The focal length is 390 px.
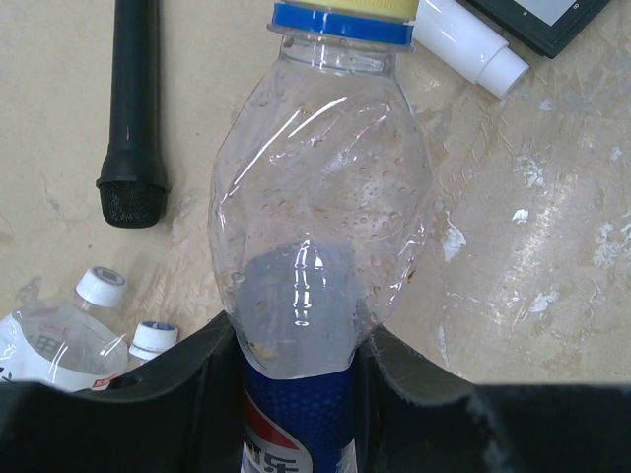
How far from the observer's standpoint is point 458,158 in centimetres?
26.9

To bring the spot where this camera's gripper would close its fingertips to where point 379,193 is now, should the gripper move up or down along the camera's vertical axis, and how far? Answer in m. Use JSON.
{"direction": "up", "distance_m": 0.035}

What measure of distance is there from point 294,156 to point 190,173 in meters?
0.260

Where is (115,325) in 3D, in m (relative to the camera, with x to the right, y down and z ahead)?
(-0.173, 0.072, 0.320)

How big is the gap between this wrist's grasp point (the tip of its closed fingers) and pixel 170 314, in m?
0.204

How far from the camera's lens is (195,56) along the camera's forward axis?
32.3 centimetres

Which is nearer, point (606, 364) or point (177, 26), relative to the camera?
point (606, 364)

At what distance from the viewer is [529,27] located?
0.244 metres

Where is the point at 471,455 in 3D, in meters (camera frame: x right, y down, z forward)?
(0.015, 0.022, 0.039)

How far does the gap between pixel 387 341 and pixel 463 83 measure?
0.238m

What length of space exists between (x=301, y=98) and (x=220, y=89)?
10.52 inches

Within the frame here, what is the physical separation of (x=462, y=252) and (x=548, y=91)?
0.124m

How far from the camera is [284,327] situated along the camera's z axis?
0.088 m

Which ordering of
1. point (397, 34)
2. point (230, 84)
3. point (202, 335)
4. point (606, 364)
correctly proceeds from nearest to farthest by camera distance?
1. point (397, 34)
2. point (202, 335)
3. point (606, 364)
4. point (230, 84)

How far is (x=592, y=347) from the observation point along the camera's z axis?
0.243m

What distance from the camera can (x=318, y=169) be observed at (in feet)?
0.267

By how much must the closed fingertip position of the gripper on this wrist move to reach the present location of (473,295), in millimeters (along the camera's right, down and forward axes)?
(112, 14, 113)

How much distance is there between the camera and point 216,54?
31.9cm

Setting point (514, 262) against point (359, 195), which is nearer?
point (359, 195)

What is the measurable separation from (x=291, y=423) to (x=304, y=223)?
0.055 metres

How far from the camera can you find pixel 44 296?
342 millimetres

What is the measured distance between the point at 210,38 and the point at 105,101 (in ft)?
0.369

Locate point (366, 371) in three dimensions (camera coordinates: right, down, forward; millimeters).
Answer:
(10, 30, 89)

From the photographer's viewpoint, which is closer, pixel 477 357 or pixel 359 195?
pixel 359 195

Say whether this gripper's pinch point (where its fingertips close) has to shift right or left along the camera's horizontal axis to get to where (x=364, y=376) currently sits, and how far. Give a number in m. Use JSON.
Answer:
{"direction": "right", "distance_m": 0.018}

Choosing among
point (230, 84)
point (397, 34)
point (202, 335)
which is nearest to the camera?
point (397, 34)

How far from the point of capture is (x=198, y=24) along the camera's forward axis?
0.324m
